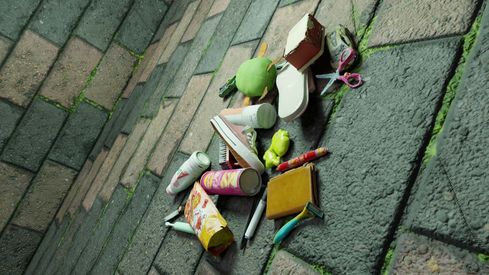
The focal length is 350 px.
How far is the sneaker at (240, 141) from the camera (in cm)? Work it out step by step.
Edge pixels: (219, 114), (262, 174)
Real size across the line of sight ≈ 20.3 cm
Size in the image = sqrt((262 - 219)^2 + (174 - 114)^2) = 74 px
Depth = focal length * real size / size in the image = 350 * 20.3 / 74 = 96.0 cm
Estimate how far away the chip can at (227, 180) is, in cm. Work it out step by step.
Edge pixels: (200, 181), (261, 181)
Real size across the line of sight ≈ 16.4 cm
Size in the image = 261 - 200 = 61 px
Depth = focal length * real size / size in the image = 350 * 16.4 / 61 = 94.1 cm
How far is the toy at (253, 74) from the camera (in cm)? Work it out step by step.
Edge pixels: (267, 44), (226, 89)
Real size across the line of sight ≈ 18.9 cm
Size in the image = sqrt((267 - 226)^2 + (89 - 44)^2) = 61 px
Depth = focal length * real size / size in the image = 350 * 18.9 / 61 = 108.4 cm
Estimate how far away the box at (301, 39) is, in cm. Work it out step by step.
Edge pixels: (321, 24), (286, 61)
Real size across the line of sight ≈ 13.2 cm
Size in the image = sqrt((321 - 286)^2 + (61 - 24)^2) = 51 px
Depth = focal length * real size / size in the image = 350 * 13.2 / 51 = 90.6 cm
